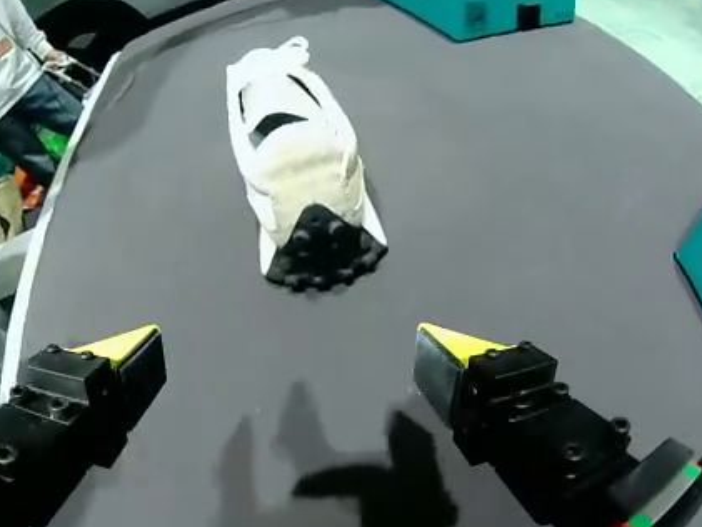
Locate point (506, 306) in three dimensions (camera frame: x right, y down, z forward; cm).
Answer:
(10.8, 3.2, 23.0)

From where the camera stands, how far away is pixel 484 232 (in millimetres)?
262

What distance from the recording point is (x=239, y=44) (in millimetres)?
516

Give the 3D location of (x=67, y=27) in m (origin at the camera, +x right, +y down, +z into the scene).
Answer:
(-1.884, -1.552, 1.405)

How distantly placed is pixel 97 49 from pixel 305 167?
8.785 ft

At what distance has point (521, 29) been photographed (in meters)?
0.429

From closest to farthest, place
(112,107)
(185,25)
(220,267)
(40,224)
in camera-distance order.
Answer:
(220,267)
(40,224)
(112,107)
(185,25)

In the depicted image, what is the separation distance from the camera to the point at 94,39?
1591 mm

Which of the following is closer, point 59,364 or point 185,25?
point 59,364

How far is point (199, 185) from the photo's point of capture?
0.328 meters

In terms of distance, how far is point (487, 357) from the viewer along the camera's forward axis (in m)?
0.088

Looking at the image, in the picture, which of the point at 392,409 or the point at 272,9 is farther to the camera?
the point at 272,9

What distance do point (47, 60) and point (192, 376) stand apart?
1.484 m

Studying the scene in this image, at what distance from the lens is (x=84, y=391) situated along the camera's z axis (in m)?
0.060

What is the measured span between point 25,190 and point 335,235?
7.684 ft

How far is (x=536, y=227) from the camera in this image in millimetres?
258

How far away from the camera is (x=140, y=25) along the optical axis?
1706mm

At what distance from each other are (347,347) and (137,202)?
273 millimetres

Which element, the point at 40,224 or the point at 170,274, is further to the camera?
the point at 40,224

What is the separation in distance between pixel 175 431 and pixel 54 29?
274.9 centimetres

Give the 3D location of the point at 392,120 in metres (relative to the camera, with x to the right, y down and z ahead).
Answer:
(0.047, -0.145, 0.344)

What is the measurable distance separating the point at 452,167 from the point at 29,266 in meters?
0.488

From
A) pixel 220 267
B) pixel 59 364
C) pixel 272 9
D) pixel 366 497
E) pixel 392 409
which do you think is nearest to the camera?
pixel 59 364
